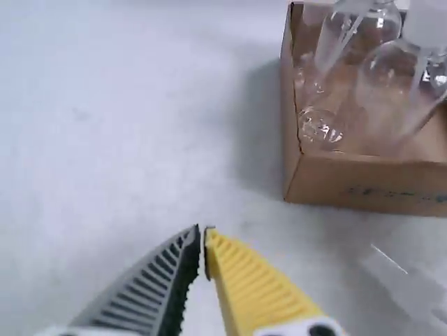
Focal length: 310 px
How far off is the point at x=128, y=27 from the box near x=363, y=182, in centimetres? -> Roughly 32.5 centimetres.
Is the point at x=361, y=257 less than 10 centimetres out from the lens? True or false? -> False.
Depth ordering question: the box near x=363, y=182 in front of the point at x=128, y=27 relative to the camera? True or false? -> True.
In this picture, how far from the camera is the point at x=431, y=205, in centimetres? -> Roughly 24.1 centimetres.
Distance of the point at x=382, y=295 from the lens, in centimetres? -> Roughly 22.6 centimetres.
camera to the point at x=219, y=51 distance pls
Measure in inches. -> Roughly 14.4 inches.
